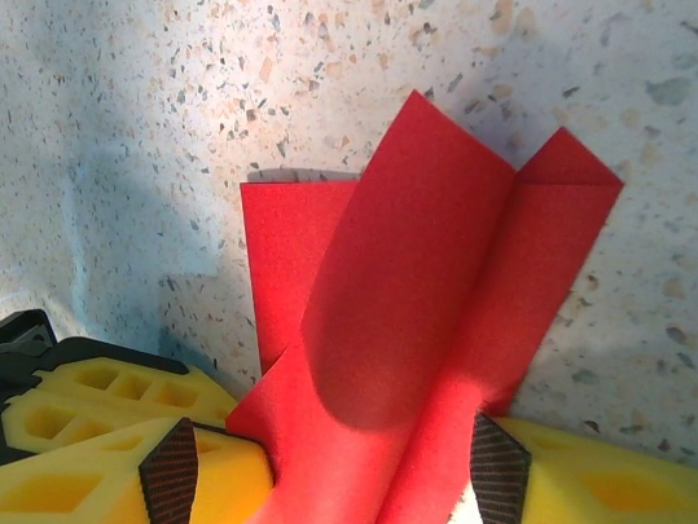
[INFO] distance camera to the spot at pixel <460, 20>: 8.1 centimeters
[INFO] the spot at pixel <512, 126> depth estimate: 8.0 centimeters
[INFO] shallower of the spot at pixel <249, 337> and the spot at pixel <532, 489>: The spot at pixel <532, 489>
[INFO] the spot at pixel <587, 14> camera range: 7.0 centimeters
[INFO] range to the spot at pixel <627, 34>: 6.8 centimeters
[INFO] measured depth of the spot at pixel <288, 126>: 11.1 centimeters
